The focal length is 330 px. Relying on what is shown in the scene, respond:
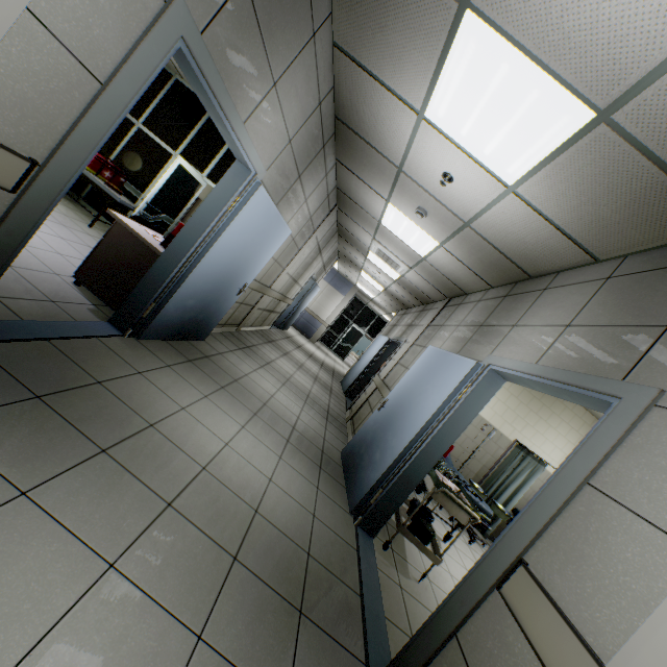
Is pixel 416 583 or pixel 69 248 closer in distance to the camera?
pixel 416 583

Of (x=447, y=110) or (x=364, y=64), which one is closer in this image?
(x=447, y=110)

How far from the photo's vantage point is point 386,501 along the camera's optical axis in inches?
130

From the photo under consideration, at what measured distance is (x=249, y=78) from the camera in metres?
2.36

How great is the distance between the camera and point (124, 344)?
10.5ft

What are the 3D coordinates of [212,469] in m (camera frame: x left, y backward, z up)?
(0.92, -2.52, -1.03)

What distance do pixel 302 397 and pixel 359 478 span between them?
253 centimetres

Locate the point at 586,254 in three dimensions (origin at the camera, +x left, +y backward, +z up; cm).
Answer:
(-220, -291, 69)

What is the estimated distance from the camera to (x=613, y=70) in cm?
165

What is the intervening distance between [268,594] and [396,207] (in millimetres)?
4606

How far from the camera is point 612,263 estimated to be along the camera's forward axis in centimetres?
273

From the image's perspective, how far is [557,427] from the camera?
6.79 metres

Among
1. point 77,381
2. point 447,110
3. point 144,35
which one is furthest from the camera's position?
point 447,110

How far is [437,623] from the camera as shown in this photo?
1731 mm

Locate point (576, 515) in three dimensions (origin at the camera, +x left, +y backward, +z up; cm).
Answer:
(-112, -154, -84)

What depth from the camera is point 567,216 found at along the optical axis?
268cm

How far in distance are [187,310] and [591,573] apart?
12.7ft

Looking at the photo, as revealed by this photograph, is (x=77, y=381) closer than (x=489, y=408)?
Yes

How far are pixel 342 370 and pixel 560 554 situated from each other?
1305cm

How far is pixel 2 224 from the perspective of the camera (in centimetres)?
162

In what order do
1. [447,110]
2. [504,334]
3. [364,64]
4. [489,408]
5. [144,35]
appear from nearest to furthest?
[144,35], [447,110], [364,64], [504,334], [489,408]

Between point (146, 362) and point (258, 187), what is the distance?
6.70 ft

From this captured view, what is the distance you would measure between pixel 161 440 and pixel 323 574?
1.51 meters
